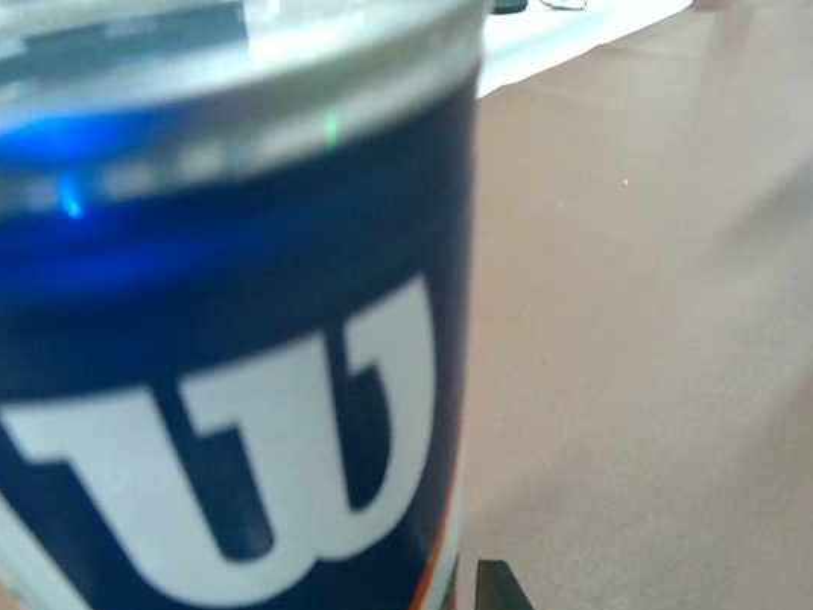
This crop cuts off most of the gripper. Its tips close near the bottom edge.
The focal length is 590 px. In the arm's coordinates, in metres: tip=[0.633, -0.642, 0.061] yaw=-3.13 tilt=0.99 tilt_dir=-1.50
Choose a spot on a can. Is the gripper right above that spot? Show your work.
Can: at (161, 231)
Going straight down, the gripper lands at: (303, 594)
Gap right in the image ≈ -0.021 m
Gap up in the image ≈ 0.036 m
Image right, in the arm's axes = (cos(yaw), sin(yaw)) = (cos(-3.13), sin(-3.13)) = (-1.000, -0.012)
Image up, in the arm's axes = (-sin(yaw), cos(yaw)) = (0.012, -1.000)
Move = gap right × image right + gap up × image up = -0.021 × (-1.000, -0.012) + 0.036 × (0.012, -1.000) = (0.021, -0.036) m
Goal = tip + move = (0.633, -0.642) + (0.021, -0.036) = (0.654, -0.678) m
Distance to move = √(0.021² + (-0.036)²) = 0.042 m
Lined up (within 0.02 m)? 0.042 ≥ 0.02, so no
